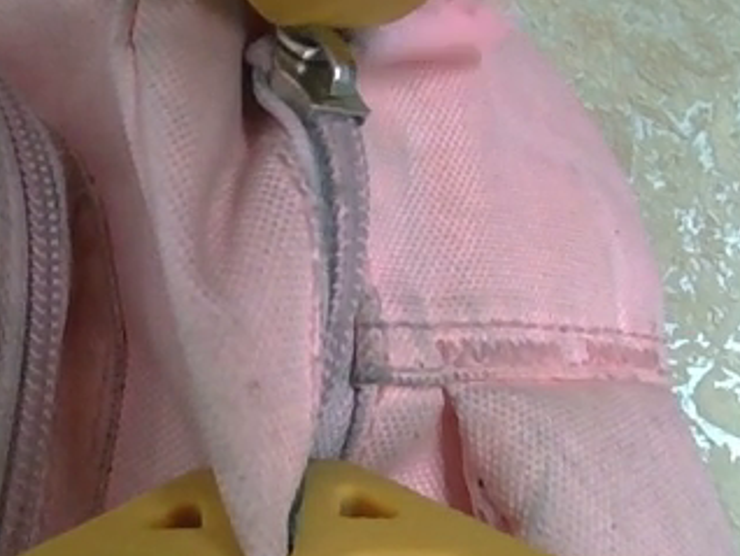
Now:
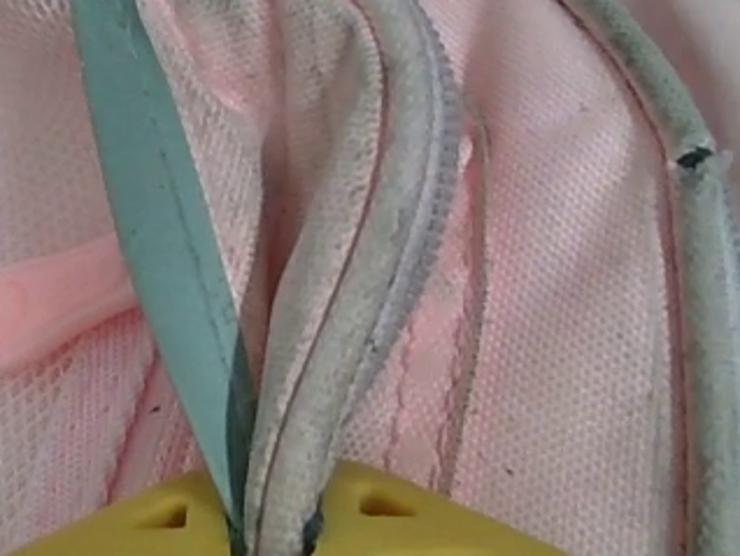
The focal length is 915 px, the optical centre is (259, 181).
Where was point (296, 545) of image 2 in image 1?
on the gripper
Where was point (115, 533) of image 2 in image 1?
on the gripper
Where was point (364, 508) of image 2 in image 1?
on the gripper
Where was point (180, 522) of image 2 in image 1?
on the gripper
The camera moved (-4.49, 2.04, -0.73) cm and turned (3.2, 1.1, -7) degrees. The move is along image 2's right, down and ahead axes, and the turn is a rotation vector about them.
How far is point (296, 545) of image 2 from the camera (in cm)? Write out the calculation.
Match in image 1: it moves with the camera, so can't triangulate
Depth by eye ≈ 7.4 cm
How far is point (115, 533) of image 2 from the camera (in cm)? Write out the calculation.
Match in image 1: it moves with the camera, so can't triangulate
Depth by eye ≈ 7.6 cm
